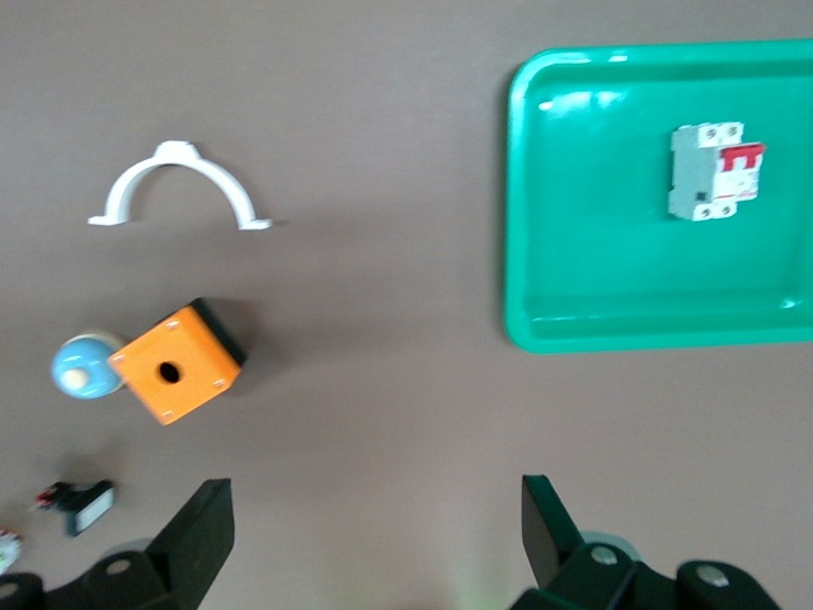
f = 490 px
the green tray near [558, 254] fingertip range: 35.7 cm
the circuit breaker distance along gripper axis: 24.2 cm
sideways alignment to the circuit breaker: 25.6 cm to the right
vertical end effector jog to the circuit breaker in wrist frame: 14.0 cm up
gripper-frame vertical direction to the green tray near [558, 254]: up
